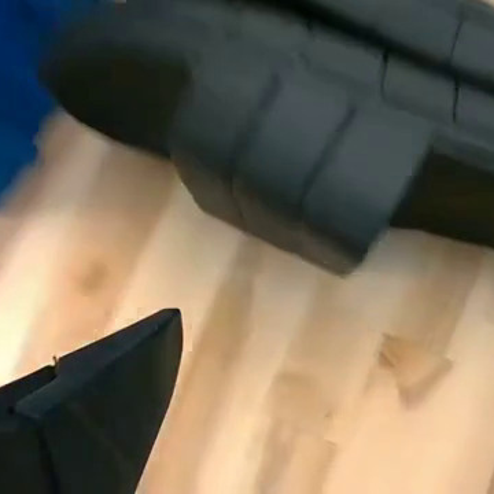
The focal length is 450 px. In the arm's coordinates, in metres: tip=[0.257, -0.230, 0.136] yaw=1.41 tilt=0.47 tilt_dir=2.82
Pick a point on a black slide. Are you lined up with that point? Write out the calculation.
Black slide: pixel (334, 144)
Spot straight below the gripper: (306, 314)
Gap right in the picture: about 0.002 m
Gap up in the picture: about 0.058 m
Picture right, in the arm's axes = (cos(yaw), sin(yaw)) = (cos(1.41), sin(1.41)) = (0.160, 0.987)
Picture up, in the arm's axes = (-sin(yaw), cos(yaw)) = (-0.987, 0.160)
Move = gap right * picture right + gap up * picture up = 0.002 * (0.160, 0.987) + 0.058 * (-0.987, 0.160) = (-0.057, 0.011) m
Target = tip + move = (0.257, -0.230) + (-0.057, 0.011) = (0.200, -0.219) m
Length of the move = sqrt((-0.057)^2 + 0.011^2) = 0.058 m
Lined up (within 0.02 m)? 0.058 >= 0.02, so no
